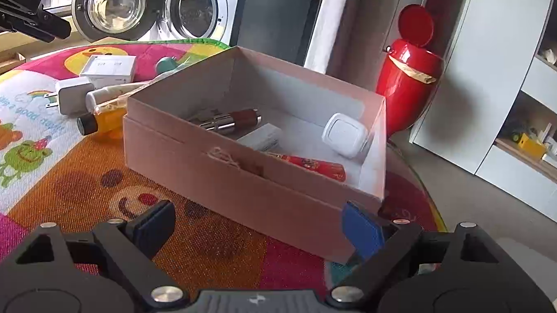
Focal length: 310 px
Determine whether the white square case @ (x=346, y=134) is down or up from the red bin @ (x=412, y=85) in the image. Answer: down
Moving the brown-and-silver tube toward the amber bottle: is that a move to the left or to the right in this view? Answer: left
If you use the white square case @ (x=346, y=134) as a reference, is the brown-and-silver tube on the left or the right in the photo? Answer: left
In the picture, would the red bin @ (x=412, y=85) be moved right or left to get to the brown-and-silver tube? Answer: left
Can you tell me if the white square case @ (x=346, y=134) is narrow enough for a gripper that opens to 3 cm? Yes or no? Answer: no
